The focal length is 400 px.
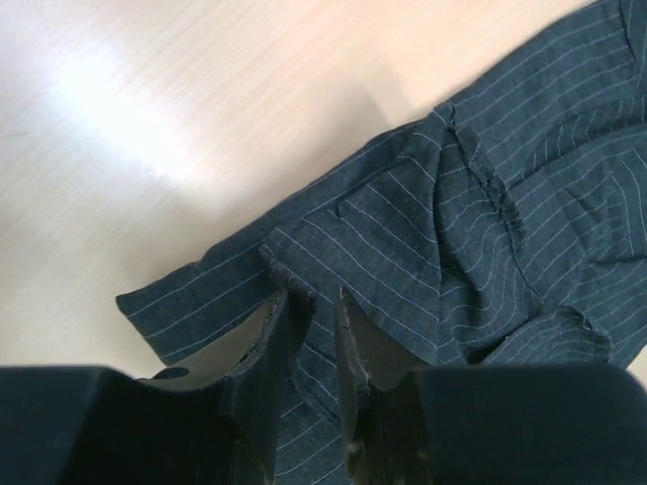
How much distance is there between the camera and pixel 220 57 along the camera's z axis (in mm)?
198

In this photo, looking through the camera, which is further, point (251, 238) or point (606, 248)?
point (606, 248)

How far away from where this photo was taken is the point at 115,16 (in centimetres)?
18.0

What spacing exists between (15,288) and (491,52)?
11.75 inches

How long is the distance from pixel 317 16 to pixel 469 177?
0.389 ft

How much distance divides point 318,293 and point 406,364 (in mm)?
103

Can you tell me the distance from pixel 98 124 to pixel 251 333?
0.467 ft

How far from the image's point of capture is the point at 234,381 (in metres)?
0.069

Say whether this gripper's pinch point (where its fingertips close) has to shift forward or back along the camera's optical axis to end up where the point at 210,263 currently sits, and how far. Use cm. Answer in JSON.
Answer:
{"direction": "forward", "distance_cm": 3.0}

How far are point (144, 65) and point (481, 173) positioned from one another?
17.1cm

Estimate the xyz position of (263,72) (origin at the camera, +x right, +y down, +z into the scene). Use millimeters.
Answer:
(-32, -90, 206)

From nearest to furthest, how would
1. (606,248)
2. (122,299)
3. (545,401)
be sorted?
(545,401) → (122,299) → (606,248)

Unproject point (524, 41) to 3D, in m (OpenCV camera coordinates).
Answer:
(0.135, -0.139, 0.269)

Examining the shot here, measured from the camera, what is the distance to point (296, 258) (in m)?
0.180

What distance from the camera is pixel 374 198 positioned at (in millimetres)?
197

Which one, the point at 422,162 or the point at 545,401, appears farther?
the point at 422,162

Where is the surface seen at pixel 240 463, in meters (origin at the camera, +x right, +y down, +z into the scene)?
(-0.016, 0.041, 0.074)

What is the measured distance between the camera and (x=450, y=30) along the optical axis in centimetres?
24.6

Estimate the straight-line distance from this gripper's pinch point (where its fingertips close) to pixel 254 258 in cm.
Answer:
4.7

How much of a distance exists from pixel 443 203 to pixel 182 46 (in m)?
0.147

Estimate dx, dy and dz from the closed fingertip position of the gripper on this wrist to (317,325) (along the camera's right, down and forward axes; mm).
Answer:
(2, 17, 32)

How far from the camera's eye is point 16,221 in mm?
174

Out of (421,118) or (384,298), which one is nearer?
(384,298)

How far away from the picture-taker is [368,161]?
0.679 feet

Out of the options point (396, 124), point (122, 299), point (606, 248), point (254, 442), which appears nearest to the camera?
point (254, 442)

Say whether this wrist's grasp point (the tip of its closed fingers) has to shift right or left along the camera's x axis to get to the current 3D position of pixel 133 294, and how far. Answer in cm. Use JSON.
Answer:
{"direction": "left", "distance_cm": 7.7}

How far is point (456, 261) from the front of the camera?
19.6cm
